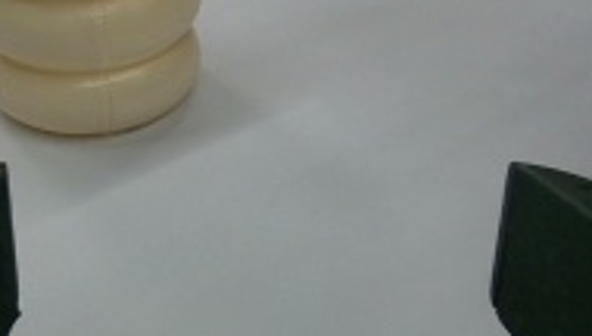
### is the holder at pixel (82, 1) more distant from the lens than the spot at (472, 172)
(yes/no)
no

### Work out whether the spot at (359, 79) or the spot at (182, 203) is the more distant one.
the spot at (359, 79)

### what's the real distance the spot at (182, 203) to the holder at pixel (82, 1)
87mm

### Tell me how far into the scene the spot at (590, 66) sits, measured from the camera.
382mm

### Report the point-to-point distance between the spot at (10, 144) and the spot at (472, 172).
198mm

